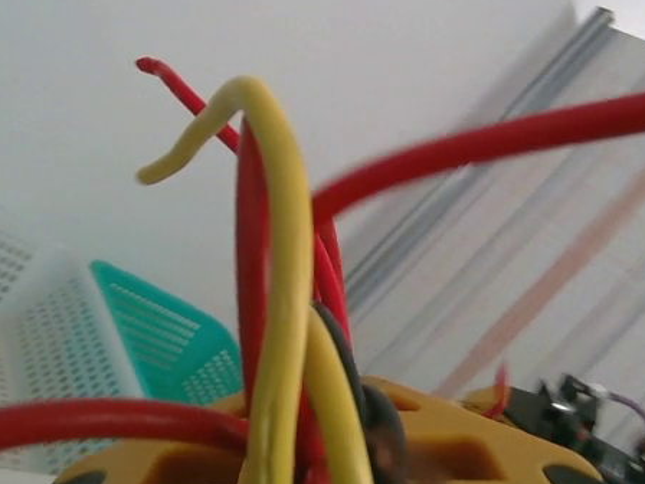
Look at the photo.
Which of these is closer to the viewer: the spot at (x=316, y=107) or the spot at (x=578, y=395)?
spot at (x=578, y=395)

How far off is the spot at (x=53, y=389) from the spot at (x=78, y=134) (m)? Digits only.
0.290

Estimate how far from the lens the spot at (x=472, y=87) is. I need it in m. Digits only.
1.008

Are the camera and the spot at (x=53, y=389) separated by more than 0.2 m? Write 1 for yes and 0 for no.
1

